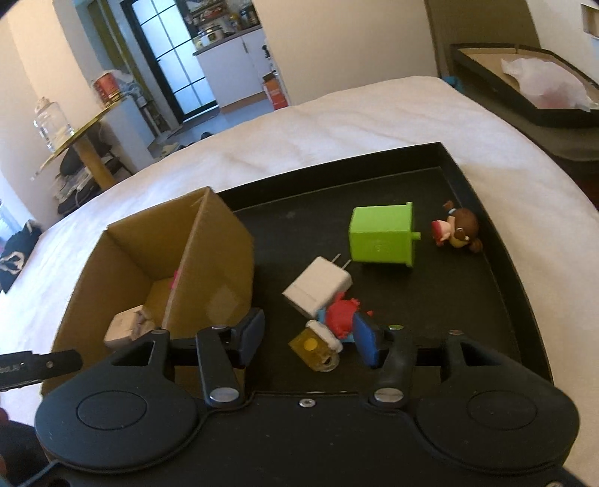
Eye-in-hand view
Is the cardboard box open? Yes, the cardboard box is open at the top.
Camera-to-point 158,361 range in inches? Answer in JSON. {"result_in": 2.6}
How far back from the lens is point 198,88 in inches? Answer in JSON. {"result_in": 103.9}
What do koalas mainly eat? Koalas mainly eat eucalyptus leaves.
Estimate the camera's range to the black tray at 524,300. I need it in inches. Answer in JSON. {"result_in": 5.9}
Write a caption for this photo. A robot gripper reaches toward small toys and a white plug adapter in a black tray, beside an open cardboard box.
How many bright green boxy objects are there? There is one bright green boxy object.
What is the Euclidean distance between the black tray at 524,300 and point 198,88 in inches? Answer in JSON. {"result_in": 133.8}
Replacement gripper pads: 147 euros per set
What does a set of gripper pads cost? 147 euros
